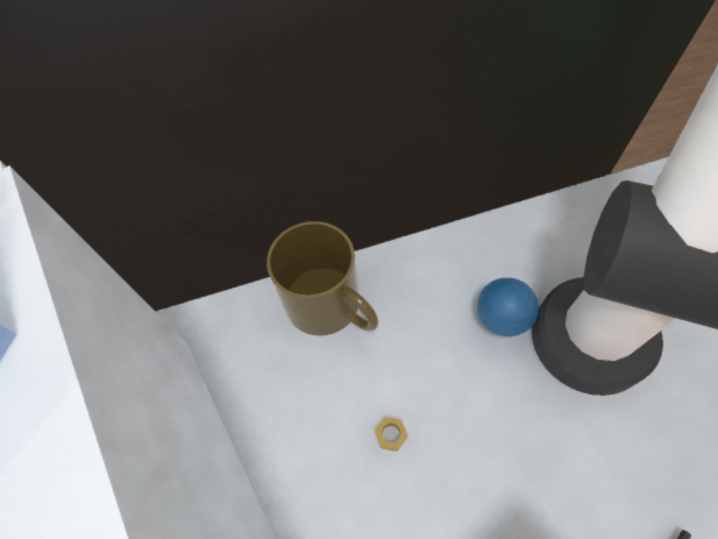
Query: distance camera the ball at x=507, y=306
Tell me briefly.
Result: About 448mm from the camera.
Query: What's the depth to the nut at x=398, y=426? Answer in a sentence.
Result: The nut at x=398, y=426 sits about 440mm away.
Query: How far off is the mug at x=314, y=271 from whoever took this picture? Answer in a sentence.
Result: The camera is 532mm from the mug at x=314, y=271.
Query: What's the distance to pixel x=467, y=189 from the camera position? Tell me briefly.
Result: Close to 1064mm.
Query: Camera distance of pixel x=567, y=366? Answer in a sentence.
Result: That's 439mm.
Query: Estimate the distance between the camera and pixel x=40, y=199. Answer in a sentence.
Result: That's 287mm.
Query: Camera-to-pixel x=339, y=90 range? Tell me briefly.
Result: Somewhere near 733mm.
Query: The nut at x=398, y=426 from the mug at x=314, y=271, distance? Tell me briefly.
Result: About 185mm apart.
